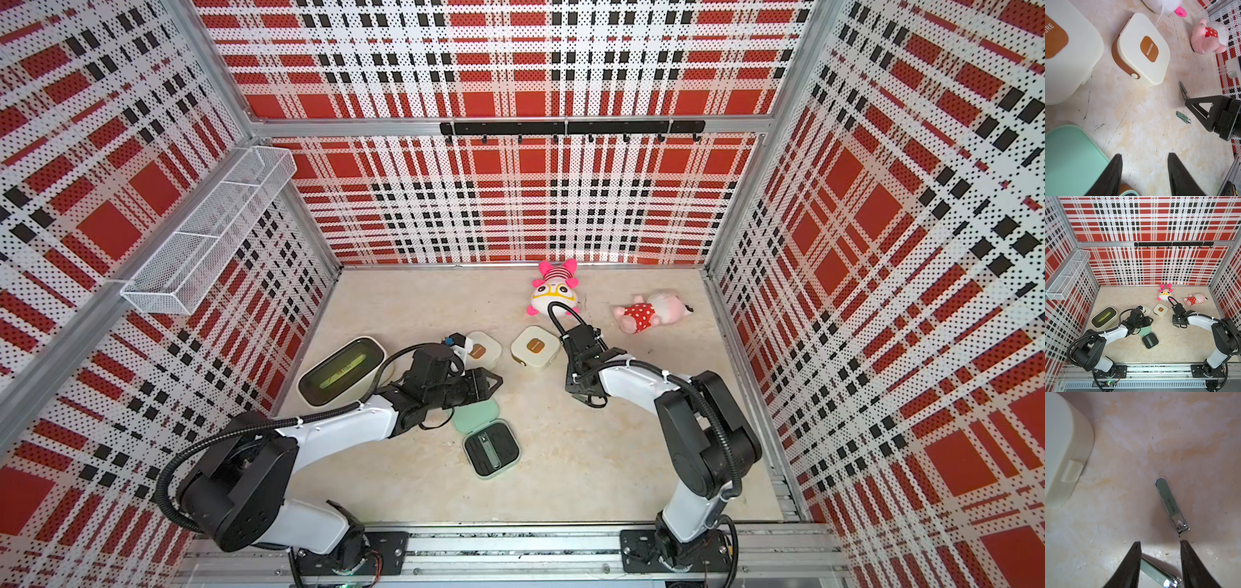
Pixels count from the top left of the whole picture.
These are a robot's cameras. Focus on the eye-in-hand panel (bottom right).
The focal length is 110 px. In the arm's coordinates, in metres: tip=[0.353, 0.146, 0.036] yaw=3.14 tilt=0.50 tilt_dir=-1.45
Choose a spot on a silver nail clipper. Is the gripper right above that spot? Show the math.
Silver nail clipper: pixel (1157, 576)
Spot straight below the gripper: (1160, 538)
Gap right in the picture ~ -0.003 m
Gap up in the picture ~ -0.039 m
Picture right, in the arm's axes = (cos(yaw), sin(yaw)) = (cos(3.14), sin(3.14)) = (-1.000, 0.002)
Picture up, in the arm's axes = (-sin(yaw), cos(yaw)) = (-0.002, -1.000)
Move = gap right * picture right + gap up * picture up = -0.003 * (-1.000, 0.002) + (-0.039) * (-0.002, -1.000) = (0.003, 0.039) m
Goal = tip + move = (0.353, 0.146) + (0.003, 0.039) = (0.356, 0.185) m
Distance to move = sqrt(0.003**2 + 0.039**2) = 0.039 m
Lined up (within 0.02 m)? 0.039 >= 0.02, so no
